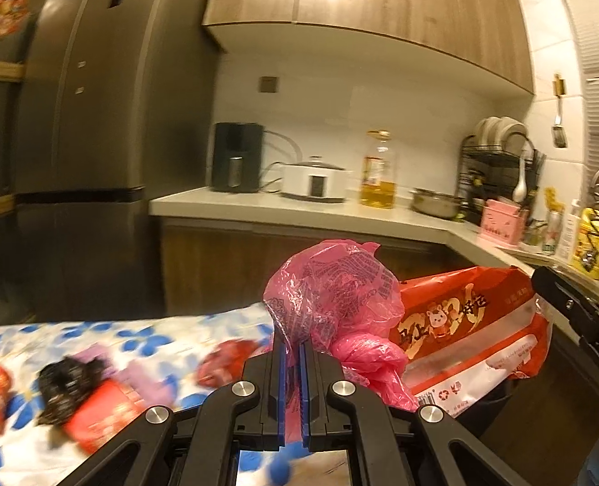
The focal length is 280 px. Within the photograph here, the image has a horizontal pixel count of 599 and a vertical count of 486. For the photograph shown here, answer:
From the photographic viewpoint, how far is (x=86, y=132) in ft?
2.122

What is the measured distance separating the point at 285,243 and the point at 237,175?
40.0cm

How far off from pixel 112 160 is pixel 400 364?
0.875 meters

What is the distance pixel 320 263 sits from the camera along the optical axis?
12.8cm

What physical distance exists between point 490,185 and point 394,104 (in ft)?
2.039

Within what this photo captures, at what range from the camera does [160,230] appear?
0.895 metres

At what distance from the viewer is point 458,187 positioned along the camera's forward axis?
4.432 ft

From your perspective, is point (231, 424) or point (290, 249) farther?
point (290, 249)

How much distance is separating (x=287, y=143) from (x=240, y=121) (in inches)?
10.35

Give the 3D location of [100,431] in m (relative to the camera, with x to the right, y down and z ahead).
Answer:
(-0.185, 0.170, 0.167)

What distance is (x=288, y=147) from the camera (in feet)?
4.317

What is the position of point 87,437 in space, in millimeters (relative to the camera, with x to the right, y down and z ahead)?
(-194, 172, 153)

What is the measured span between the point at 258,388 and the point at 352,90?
4.780 feet

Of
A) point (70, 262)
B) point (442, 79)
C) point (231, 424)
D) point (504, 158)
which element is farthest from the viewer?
point (442, 79)

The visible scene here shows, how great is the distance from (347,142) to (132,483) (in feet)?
4.664

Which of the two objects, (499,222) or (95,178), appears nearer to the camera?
(95,178)

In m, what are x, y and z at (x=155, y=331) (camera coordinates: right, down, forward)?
(-0.254, 0.152, 0.432)

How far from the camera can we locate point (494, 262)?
1.860 ft

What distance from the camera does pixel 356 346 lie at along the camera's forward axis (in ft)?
0.401

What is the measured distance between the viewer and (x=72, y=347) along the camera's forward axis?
0.316 metres

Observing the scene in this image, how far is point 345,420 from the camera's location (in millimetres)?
65

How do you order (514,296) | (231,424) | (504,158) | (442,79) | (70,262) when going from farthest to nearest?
(442,79), (504,158), (70,262), (514,296), (231,424)

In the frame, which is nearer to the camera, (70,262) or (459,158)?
(70,262)
